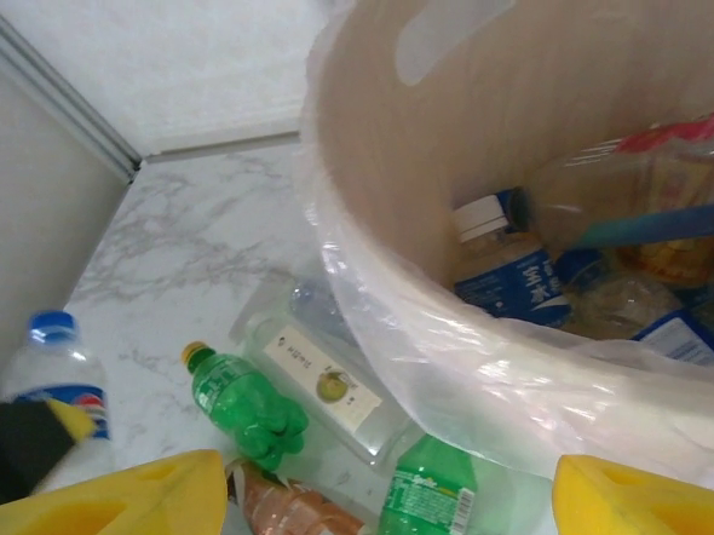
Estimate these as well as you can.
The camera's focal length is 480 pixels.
Assuming identical actual sizes, which would cover fewer pixels: the green bottle at (424, 510) or the thin plastic liner at (520, 377)?
Answer:
The green bottle
After the wrist spins the camera 180 degrees about its viewing axis, where does the thin plastic liner at (520, 377) appear, right or left?
Answer:
Left
Nudging the thin plastic liner at (520, 377) so it sits further from the image's vertical centre line means moving it which way, left or right?
Answer:
Right
In pixel coordinates where y counts downward from the top row, which of the green bottle at (424, 510) or the thin plastic liner at (520, 377) has the smaller y value?
Answer:
The thin plastic liner
